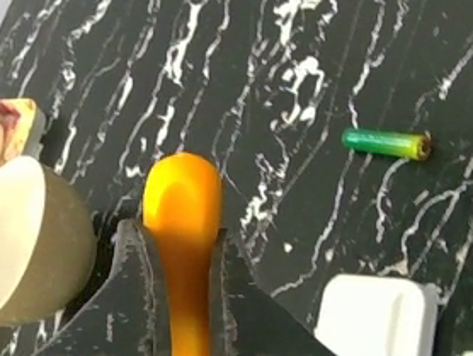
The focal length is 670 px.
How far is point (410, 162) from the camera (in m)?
0.30
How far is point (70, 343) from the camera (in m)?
0.09
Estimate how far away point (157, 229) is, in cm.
13.0
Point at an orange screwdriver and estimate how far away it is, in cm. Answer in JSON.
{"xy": [181, 258], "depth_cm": 13.0}
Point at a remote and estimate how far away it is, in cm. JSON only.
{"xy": [380, 317], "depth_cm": 26.3}
